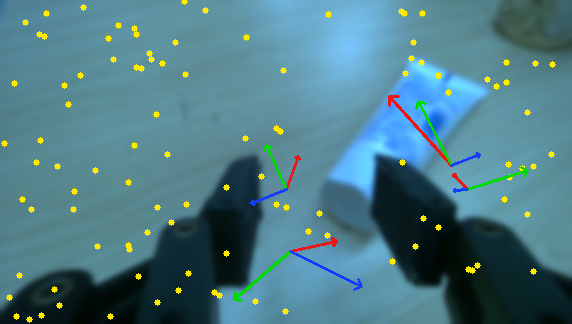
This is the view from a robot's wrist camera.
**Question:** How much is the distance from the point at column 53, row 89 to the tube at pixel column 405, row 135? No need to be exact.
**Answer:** They're about 276 millimetres apart.

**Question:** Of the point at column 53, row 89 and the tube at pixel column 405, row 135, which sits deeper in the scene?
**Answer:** The point at column 53, row 89 is the more distant one.

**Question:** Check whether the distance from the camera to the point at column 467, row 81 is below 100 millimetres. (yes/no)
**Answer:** No

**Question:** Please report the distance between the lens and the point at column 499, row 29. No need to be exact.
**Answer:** Its depth is about 274 millimetres.

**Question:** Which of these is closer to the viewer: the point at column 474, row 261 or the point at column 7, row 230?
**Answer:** The point at column 474, row 261 is nearer the lens.

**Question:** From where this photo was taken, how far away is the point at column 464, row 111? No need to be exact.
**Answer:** About 199 millimetres.

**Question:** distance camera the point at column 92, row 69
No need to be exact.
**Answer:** Estimated at 256 millimetres.

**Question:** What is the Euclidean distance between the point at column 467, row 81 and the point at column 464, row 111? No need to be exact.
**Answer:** It's about 38 millimetres.

